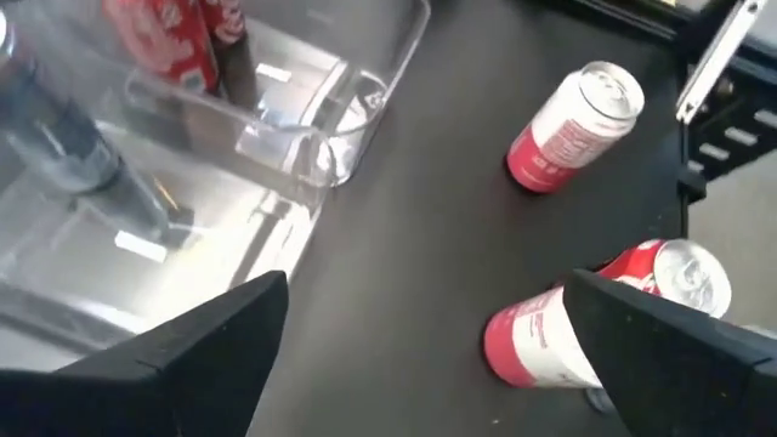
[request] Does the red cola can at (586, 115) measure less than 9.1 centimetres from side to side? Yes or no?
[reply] Yes
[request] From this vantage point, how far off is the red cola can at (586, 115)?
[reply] 11.7 inches
